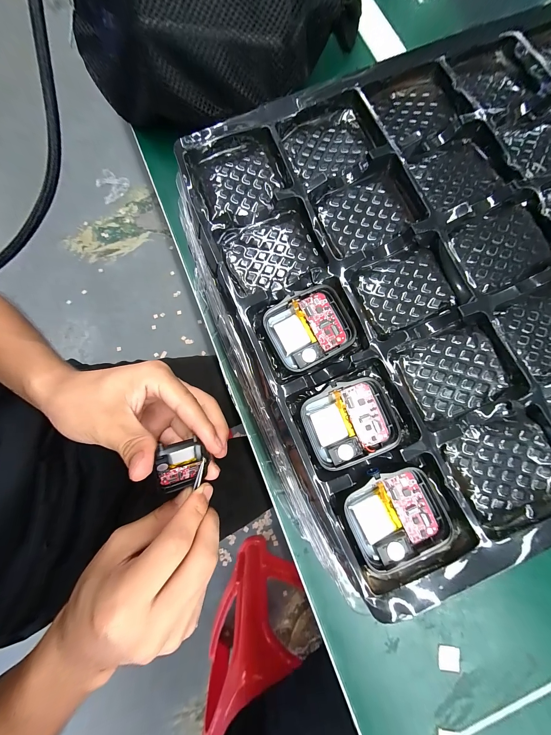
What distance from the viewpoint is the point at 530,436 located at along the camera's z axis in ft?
0.391

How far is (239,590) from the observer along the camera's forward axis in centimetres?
70.4

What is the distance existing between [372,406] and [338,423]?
0.019m

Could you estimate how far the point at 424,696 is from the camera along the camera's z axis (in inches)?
7.26

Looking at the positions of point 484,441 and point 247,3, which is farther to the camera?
point 247,3

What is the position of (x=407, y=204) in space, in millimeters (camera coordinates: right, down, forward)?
(75, -93, 142)

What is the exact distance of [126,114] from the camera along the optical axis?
27.0 centimetres

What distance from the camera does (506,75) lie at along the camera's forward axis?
160mm

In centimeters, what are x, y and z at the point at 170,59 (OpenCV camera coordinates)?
(-9.3, -27.2, 21.9)

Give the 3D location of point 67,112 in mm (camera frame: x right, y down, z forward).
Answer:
(-774, -948, 922)

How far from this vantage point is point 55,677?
0.170m

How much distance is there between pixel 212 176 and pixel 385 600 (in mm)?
233

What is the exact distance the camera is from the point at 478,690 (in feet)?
0.608

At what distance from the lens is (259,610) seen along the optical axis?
62.9 centimetres

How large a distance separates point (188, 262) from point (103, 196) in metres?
1.185

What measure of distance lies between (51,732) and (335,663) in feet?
0.740

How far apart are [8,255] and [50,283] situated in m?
1.106

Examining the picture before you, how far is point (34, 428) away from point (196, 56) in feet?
1.292

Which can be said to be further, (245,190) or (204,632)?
(204,632)

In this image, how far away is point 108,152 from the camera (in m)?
1.052

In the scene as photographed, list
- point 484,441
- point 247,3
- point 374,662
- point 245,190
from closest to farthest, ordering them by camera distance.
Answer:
point 484,441 < point 245,190 < point 374,662 < point 247,3

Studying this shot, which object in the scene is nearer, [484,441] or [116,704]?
[484,441]

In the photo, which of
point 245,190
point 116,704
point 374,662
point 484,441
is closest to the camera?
point 484,441
